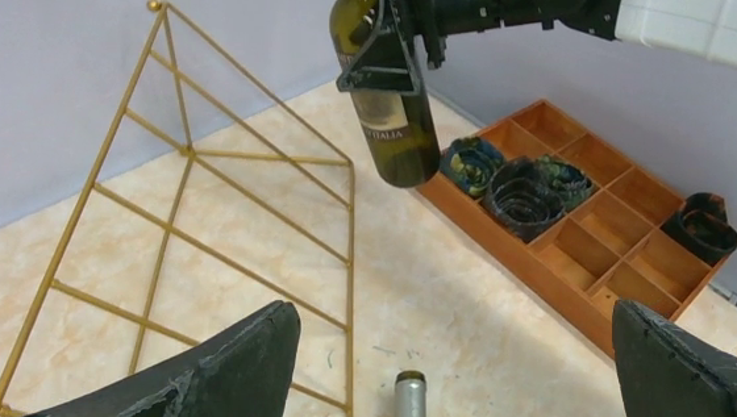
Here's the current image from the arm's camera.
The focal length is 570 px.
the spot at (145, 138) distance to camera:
72.6 centimetres
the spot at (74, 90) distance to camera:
63.4 centimetres
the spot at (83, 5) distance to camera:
59.3 centimetres
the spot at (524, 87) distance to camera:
85.1 centimetres
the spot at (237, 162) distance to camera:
74.4 centimetres
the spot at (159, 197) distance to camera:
69.1 centimetres
